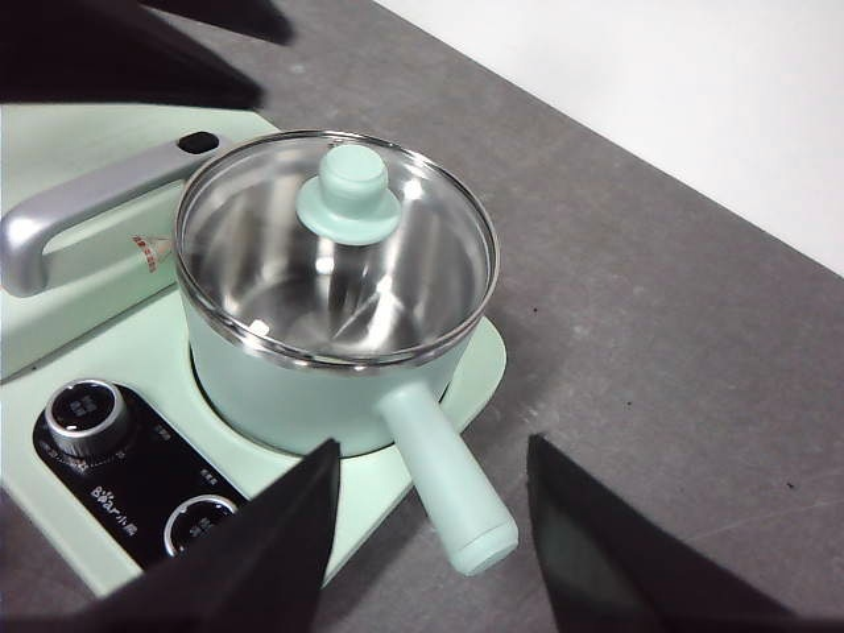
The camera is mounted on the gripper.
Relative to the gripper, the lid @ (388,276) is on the left.
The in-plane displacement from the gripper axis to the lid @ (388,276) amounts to 2.5cm to the left and 2.8cm down.
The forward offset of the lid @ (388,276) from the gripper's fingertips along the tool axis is 21.2cm.
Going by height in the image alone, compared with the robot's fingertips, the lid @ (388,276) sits higher.
